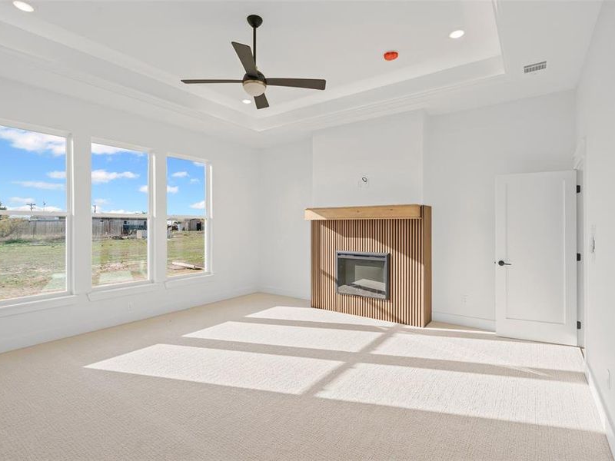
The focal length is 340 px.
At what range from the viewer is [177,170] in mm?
5607

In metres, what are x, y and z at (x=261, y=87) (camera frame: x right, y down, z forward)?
(-0.42, -1.31, 3.15)

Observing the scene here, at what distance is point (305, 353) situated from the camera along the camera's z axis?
3579mm

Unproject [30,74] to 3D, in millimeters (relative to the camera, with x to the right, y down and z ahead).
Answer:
(-2832, -1593, 3575)

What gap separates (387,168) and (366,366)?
2769 millimetres

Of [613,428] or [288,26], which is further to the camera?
[288,26]

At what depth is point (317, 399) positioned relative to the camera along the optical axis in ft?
8.71

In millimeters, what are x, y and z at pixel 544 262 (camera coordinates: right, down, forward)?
(2683, 361, 3820)

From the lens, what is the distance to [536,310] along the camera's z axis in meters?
3.86

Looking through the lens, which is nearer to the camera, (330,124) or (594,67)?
(594,67)

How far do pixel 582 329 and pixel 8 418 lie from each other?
5.22 metres

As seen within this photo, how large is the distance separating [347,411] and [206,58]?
12.3ft

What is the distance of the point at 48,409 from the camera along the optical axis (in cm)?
255

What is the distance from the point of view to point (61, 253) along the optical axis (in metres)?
4.27

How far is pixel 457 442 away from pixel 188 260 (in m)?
4.73

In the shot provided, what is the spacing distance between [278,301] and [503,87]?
178 inches

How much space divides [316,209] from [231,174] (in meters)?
1.87

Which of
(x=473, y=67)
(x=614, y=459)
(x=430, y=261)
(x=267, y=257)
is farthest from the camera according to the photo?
(x=267, y=257)

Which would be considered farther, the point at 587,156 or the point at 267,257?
the point at 267,257

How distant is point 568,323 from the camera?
3715 mm

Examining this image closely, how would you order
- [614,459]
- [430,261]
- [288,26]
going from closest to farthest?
[614,459], [288,26], [430,261]

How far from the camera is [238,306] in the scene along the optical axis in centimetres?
563

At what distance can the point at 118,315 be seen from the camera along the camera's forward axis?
4.69 m
